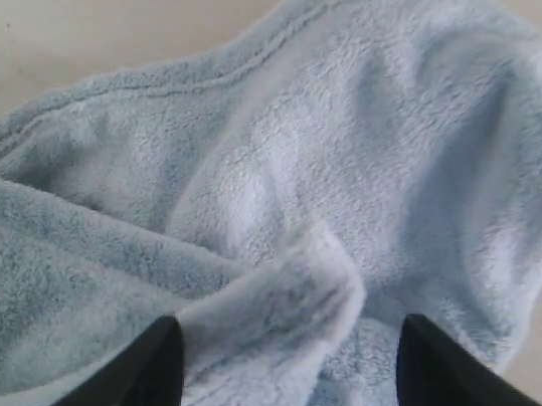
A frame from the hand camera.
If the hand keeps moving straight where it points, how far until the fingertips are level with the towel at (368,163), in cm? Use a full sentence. The fingertips would draw even with the towel after a forward move of 9.9 centimetres.
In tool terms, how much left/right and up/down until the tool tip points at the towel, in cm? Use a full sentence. In the plane perpendicular to the gripper's axis, the tool must move to align with the towel by 3.3 centimetres to the right and 2.2 centimetres up.
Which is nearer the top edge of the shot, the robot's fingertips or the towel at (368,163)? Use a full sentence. The towel at (368,163) is nearer the top of the shot than the robot's fingertips.
